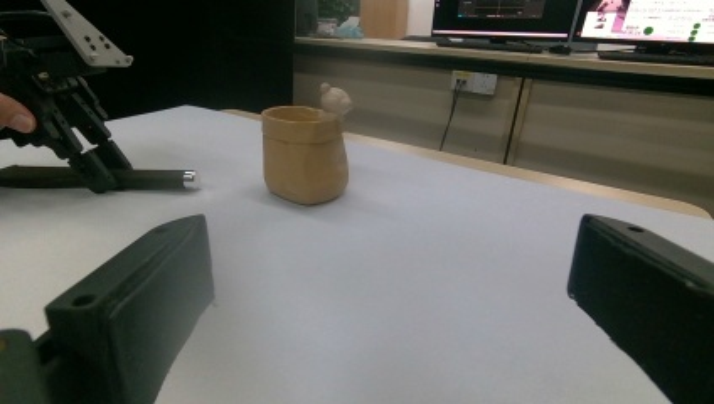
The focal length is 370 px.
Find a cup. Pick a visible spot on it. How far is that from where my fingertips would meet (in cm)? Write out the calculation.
Where the fingertips would meet: pixel (385, 222), depth ≈ 11.2 cm
Cup: pixel (305, 172), depth ≈ 32.8 cm
Forward = object depth - fingertip depth = 32.8 - 11.2 = 21.6 cm
Right of the fingertips ≈ -5.4 cm
Down from the fingertips ≈ -3.2 cm
Total distance = √(forward² + right² + down²) = √(21.6² + (-5.4)² + (-3.2)²) = 22.5 cm
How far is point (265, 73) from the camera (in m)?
1.35
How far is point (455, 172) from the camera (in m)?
0.43
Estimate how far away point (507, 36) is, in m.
1.63
